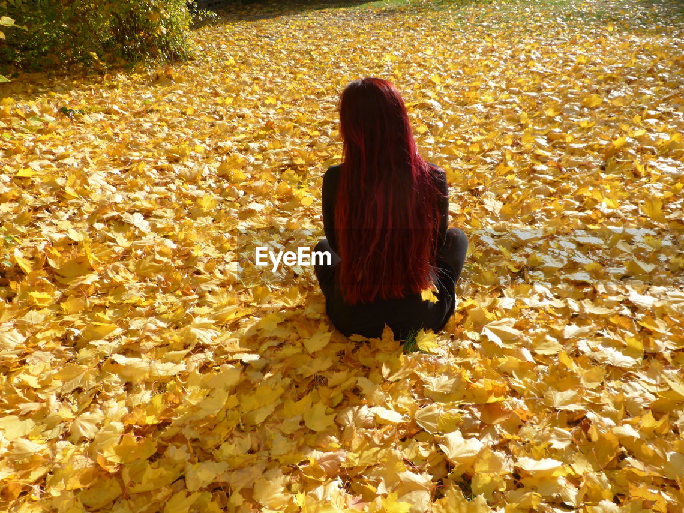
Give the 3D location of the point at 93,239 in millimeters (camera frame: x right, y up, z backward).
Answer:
(-1443, 98, -2597)

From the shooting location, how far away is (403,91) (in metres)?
5.33

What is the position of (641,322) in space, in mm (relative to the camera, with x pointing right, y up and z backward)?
(1372, -303, -1986)

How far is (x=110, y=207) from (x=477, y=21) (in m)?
8.57

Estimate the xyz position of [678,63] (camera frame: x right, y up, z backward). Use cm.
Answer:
(402, 231, -517)

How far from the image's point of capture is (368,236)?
1.73 m

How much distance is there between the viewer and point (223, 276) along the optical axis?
249 cm

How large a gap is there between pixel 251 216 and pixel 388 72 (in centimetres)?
413

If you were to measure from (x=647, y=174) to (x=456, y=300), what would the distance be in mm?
1974

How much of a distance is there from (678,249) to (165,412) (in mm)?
2743

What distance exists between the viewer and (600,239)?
2570 mm

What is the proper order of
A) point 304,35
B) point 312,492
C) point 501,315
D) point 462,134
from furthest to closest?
1. point 304,35
2. point 462,134
3. point 501,315
4. point 312,492

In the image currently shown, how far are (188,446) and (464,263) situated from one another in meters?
1.54

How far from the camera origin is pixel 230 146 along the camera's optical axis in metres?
3.87

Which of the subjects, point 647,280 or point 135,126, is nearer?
point 647,280

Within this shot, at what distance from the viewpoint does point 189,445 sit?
1606 millimetres

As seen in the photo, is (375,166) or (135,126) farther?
(135,126)

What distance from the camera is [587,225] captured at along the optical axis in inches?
106

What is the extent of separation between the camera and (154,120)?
4.33 meters

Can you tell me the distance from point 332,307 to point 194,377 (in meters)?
0.67

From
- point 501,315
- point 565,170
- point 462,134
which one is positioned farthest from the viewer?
point 462,134

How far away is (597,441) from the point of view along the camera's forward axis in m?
1.51

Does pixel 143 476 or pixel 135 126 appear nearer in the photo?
pixel 143 476
